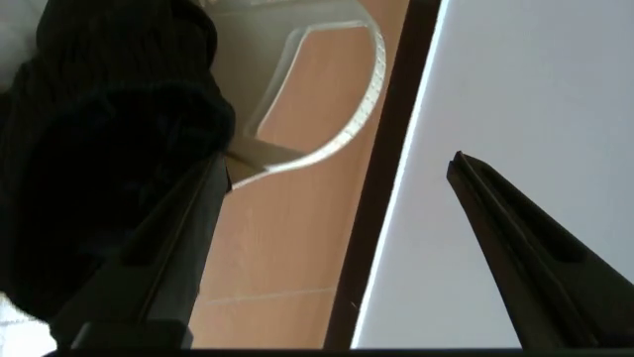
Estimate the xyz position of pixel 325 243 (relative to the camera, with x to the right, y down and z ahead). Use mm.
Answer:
(23, 161, 809)

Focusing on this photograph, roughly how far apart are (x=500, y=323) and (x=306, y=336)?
468mm

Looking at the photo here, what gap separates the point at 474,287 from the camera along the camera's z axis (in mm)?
596

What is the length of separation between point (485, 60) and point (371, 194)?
385mm

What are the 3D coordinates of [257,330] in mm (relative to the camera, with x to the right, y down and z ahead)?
(-137, 350, 739)

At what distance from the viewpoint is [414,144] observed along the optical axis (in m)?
0.73

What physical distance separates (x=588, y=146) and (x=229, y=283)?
679 mm

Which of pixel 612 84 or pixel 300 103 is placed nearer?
pixel 612 84

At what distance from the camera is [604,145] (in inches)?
18.10

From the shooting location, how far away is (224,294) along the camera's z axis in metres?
0.68

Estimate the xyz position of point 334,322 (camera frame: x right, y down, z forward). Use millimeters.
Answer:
(48, 382, 854)

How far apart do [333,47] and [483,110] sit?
334 mm

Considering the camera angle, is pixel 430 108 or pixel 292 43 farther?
pixel 430 108

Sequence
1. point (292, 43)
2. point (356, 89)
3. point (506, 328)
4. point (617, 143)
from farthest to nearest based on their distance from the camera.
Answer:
point (356, 89) > point (506, 328) > point (617, 143) > point (292, 43)

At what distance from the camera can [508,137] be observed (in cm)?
56.9

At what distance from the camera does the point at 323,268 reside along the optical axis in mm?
827

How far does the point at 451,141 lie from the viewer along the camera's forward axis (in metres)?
0.66

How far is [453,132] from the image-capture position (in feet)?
2.16

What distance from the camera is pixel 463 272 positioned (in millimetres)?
616

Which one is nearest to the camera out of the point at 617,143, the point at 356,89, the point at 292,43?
the point at 292,43

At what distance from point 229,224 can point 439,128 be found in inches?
19.01

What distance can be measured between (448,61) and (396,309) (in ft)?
1.85

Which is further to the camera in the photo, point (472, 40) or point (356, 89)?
point (356, 89)
